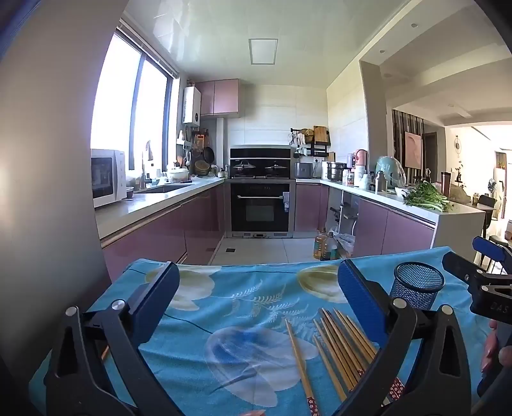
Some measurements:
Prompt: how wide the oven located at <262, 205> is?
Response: Roughly 84.6 cm

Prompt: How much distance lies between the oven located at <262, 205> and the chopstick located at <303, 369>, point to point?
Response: Roughly 239.9 cm

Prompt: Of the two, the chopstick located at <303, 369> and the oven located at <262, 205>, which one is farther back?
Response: The oven

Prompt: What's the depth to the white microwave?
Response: Roughly 66.9 cm

